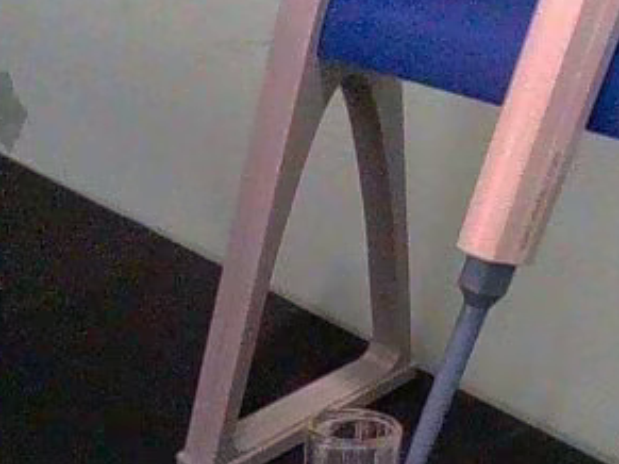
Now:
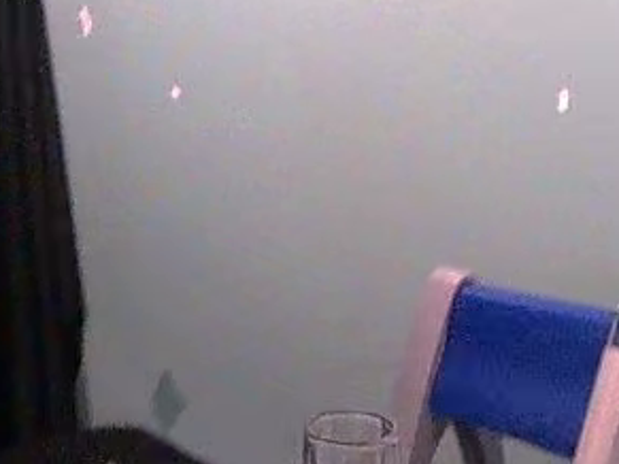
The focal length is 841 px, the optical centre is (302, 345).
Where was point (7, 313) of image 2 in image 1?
out of view
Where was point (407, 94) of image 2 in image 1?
out of view
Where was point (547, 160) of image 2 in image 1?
out of view
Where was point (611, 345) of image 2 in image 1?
out of view
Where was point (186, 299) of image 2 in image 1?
out of view
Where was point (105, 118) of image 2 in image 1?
out of view
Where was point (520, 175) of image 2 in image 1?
out of view
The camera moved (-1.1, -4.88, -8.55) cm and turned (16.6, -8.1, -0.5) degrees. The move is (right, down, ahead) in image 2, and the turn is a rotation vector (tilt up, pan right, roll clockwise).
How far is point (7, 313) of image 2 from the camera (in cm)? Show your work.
In image 1: out of view, so can't triangulate
Depth ≈ 102.6 cm
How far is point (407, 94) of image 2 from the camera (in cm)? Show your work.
In image 1: out of view, so can't triangulate
Depth ≈ 58.4 cm
